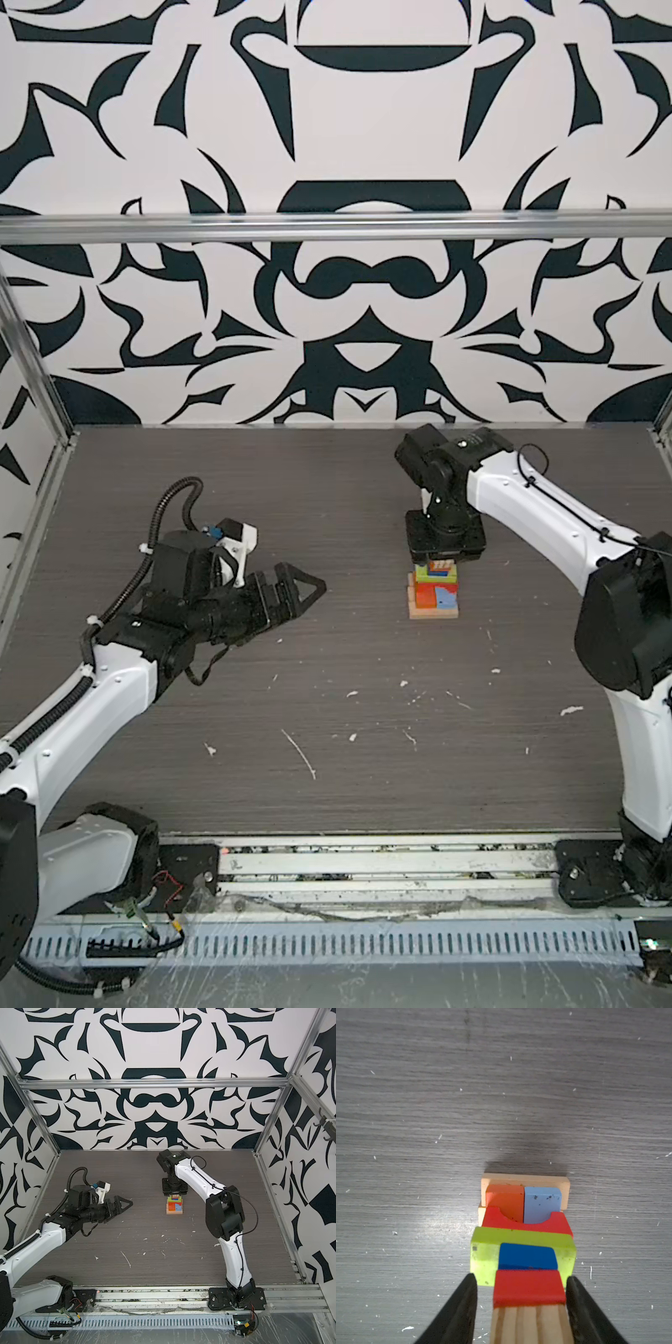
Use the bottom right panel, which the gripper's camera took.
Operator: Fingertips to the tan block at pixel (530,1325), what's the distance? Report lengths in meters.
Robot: Estimated at 0.024 m.
